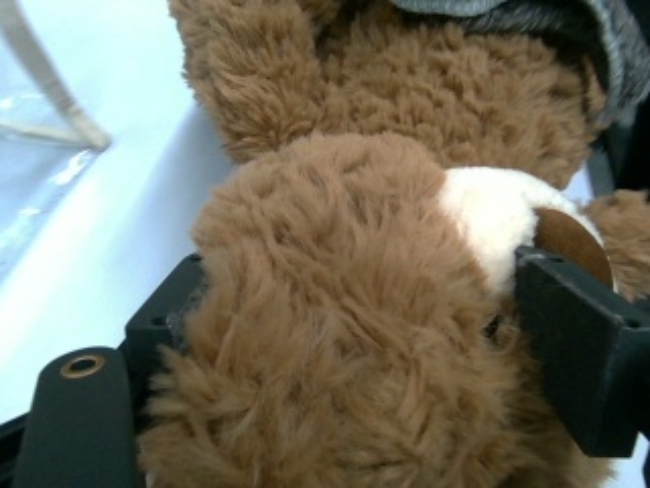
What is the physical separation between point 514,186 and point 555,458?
0.062 metres

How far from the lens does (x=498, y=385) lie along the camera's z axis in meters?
0.081

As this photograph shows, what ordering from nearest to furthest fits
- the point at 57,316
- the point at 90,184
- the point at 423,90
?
1. the point at 423,90
2. the point at 57,316
3. the point at 90,184

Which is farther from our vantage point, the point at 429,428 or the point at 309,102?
the point at 309,102

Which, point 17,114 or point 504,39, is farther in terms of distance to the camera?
point 17,114

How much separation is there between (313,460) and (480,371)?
34 mm

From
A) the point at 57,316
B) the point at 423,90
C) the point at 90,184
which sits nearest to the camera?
the point at 423,90

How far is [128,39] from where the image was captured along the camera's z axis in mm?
314

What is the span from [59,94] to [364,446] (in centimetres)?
23.0

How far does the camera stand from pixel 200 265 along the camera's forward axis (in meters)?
0.091

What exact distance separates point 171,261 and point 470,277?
164mm

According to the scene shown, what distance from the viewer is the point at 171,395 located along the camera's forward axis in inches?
2.79

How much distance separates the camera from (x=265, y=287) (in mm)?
81

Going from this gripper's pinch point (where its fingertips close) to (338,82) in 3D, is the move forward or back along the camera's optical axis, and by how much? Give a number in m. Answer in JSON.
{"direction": "forward", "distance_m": 0.056}

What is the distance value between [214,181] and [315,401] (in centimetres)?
19.0

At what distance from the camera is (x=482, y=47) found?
0.164 meters

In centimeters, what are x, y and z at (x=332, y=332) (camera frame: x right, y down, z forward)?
(0.1, 1.6, 7.9)

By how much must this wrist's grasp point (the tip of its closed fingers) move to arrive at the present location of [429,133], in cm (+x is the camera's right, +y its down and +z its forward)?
(2.6, -4.7, 4.2)

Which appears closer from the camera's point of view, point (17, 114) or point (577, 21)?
point (577, 21)

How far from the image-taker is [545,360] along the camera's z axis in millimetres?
83

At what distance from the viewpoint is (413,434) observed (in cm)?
7.2

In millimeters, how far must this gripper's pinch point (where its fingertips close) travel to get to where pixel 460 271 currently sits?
30

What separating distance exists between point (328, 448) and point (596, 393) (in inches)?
1.75

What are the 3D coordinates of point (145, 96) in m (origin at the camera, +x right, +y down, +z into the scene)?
(-0.114, -0.093, 0.281)

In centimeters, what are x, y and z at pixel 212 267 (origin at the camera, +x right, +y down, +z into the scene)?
(-2.2, 0.5, 8.5)

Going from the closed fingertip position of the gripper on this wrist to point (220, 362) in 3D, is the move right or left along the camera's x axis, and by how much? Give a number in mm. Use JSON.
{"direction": "left", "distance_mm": 29}

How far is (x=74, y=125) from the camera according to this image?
23.8cm
